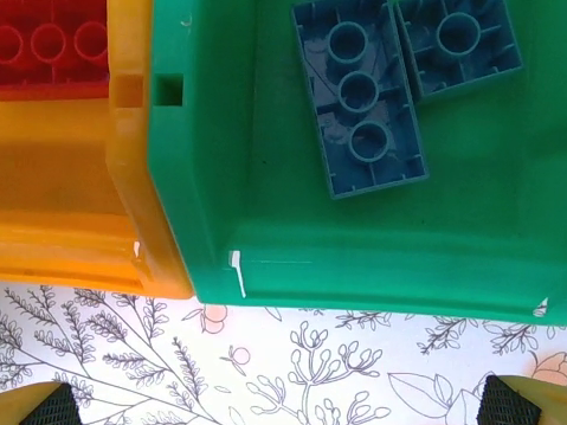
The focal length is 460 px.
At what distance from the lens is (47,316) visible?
187 millimetres

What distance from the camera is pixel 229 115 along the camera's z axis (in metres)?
0.132

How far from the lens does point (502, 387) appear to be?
0.085m

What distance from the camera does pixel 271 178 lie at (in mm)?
173

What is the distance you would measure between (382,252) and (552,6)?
104 millimetres

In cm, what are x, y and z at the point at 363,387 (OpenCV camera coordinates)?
(3.1, 6.7, 17.6)

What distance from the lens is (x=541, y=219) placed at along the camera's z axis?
0.153m

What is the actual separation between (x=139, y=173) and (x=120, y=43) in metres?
0.029

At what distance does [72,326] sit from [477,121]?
176 mm

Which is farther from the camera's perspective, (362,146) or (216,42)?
(362,146)

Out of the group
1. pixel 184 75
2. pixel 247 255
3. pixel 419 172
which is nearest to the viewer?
pixel 184 75

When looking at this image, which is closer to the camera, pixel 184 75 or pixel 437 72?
pixel 184 75

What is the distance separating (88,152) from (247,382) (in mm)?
111

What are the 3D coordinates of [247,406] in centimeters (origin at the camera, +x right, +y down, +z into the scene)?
(-1.4, 7.7, 18.0)

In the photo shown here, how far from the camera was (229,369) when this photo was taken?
7.11 inches

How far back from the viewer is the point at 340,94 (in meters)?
0.159

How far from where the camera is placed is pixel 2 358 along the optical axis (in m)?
0.190

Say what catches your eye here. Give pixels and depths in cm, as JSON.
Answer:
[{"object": "green plastic bin", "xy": [365, 261], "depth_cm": 13.1}, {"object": "red brick", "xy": [34, 44], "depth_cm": 15.9}]
